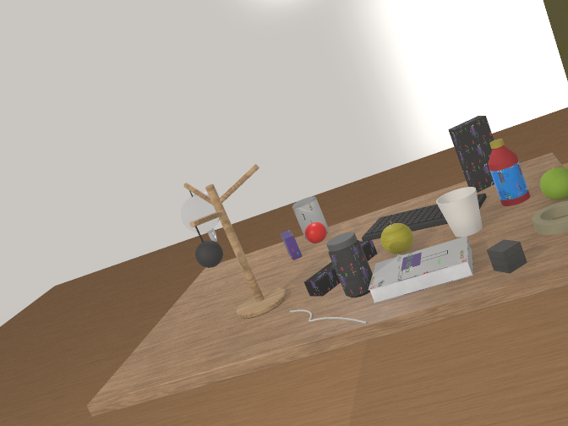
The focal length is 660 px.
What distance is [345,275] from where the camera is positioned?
133.8cm

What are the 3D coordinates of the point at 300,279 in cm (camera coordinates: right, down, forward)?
(4.0, 16.1, 160.9)

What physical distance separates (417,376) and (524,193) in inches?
45.76

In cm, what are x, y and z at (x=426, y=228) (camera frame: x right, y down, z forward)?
(34.4, 3.8, 158.6)

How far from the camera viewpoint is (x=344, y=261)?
4.354 ft

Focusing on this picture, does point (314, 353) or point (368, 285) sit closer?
point (314, 353)

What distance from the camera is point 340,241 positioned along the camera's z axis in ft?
4.37

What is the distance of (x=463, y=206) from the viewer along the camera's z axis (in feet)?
4.59

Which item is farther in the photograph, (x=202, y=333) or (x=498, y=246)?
(x=202, y=333)

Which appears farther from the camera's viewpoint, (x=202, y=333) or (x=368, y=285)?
(x=202, y=333)

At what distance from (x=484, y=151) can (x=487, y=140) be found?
0.094 feet

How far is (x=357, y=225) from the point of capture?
185.4 centimetres

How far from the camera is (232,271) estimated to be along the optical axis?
1926 millimetres

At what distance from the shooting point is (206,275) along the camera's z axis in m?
2.00

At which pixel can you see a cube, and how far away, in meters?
[506,256], 1.159 meters

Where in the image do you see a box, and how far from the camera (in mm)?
(291, 245), 1775 mm

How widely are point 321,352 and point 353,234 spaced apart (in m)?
0.25

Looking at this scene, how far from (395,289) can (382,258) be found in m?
0.25

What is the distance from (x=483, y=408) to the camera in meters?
2.10

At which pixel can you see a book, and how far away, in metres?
(422,270), 1.263 metres
